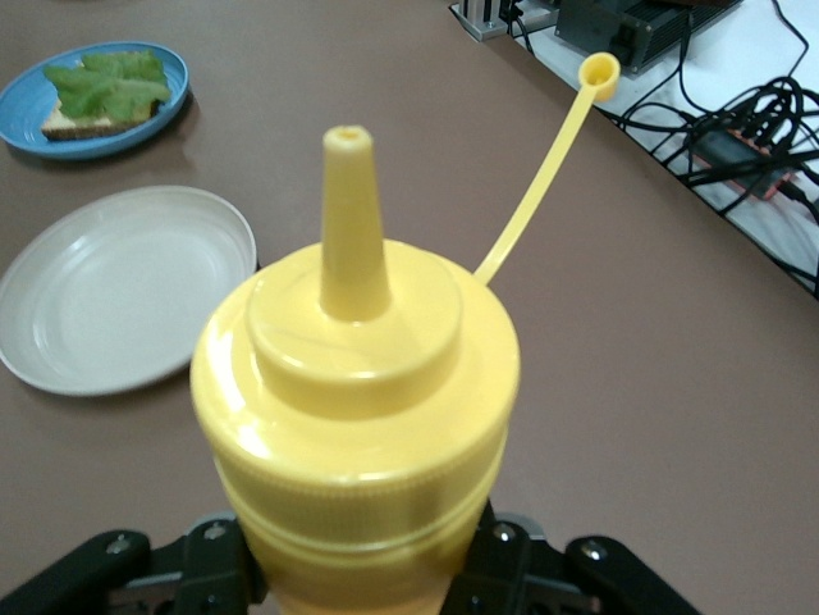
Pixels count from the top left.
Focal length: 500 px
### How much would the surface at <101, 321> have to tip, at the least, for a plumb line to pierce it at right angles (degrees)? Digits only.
0

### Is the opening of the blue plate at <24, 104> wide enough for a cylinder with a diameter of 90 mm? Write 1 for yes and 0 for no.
1

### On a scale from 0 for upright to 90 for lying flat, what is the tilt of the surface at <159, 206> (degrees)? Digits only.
61

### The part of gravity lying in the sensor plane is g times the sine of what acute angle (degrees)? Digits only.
34

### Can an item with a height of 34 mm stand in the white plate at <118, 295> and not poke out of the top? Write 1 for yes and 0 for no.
0

